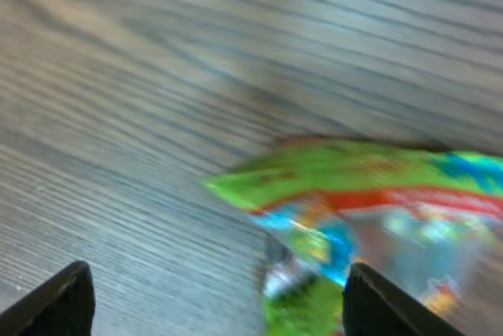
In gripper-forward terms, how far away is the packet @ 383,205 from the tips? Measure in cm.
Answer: About 7.6 cm.
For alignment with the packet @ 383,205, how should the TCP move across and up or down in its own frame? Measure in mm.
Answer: Right by 70 mm, then down by 30 mm.
